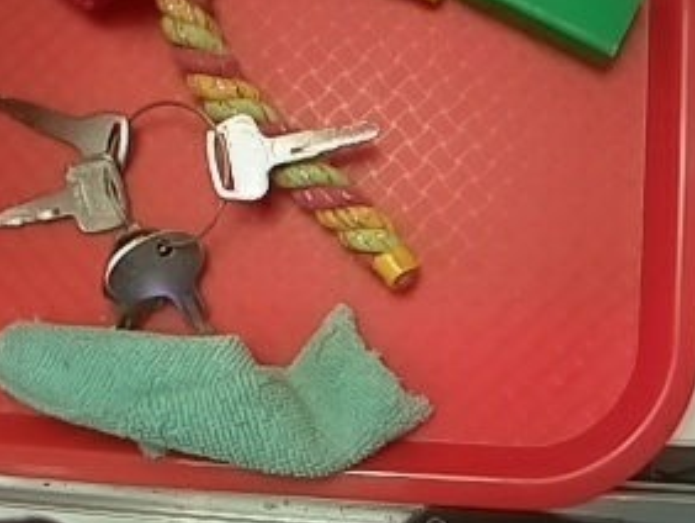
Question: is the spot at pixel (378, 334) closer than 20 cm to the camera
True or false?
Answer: false

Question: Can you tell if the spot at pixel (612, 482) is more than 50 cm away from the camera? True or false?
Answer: false

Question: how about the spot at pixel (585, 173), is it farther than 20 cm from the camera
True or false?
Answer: true

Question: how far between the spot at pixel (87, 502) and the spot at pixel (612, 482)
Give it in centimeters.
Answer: about 18.2 cm

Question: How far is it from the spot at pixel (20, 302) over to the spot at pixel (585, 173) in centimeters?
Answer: about 20.6 cm

